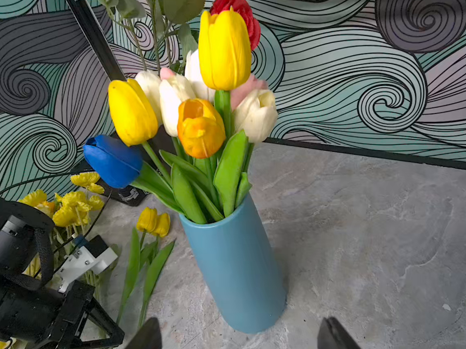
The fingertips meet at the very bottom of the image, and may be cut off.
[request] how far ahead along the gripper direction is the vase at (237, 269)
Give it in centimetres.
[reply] 15.8 cm
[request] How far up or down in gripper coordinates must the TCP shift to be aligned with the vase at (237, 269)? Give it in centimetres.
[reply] down by 12.5 cm
